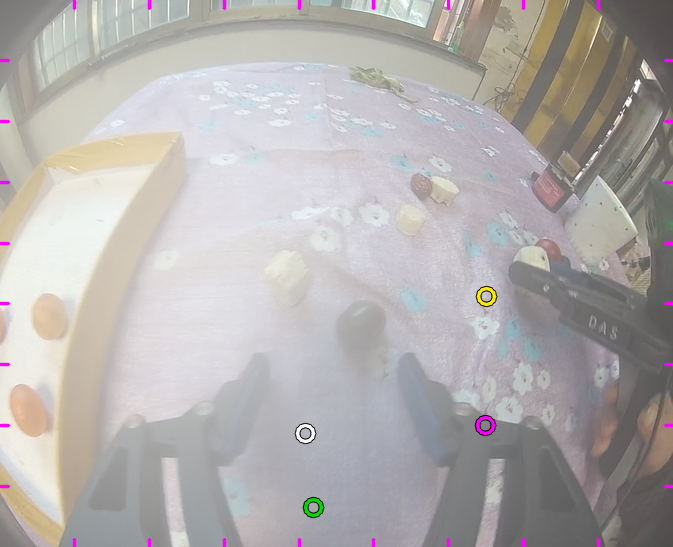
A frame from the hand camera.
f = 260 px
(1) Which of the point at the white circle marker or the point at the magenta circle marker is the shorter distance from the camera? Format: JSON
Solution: {"estimate": "point at the magenta circle marker"}
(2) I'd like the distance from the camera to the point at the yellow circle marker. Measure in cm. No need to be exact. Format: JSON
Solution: {"estimate_cm": 16}
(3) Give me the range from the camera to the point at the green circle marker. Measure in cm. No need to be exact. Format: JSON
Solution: {"estimate_cm": 9}
